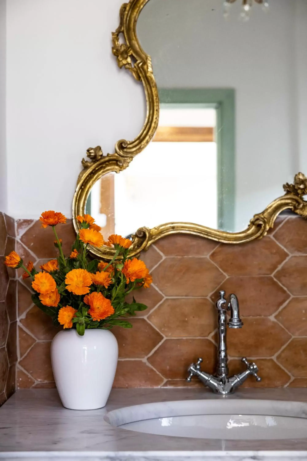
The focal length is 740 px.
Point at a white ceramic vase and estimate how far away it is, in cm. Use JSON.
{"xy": [84, 367], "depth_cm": 128.2}
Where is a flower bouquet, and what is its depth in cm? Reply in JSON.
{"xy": [85, 305], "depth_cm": 130.9}
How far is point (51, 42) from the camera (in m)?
1.516
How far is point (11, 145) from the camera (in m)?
1.502
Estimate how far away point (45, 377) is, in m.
1.468
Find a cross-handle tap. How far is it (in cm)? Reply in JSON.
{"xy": [222, 358], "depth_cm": 142.2}
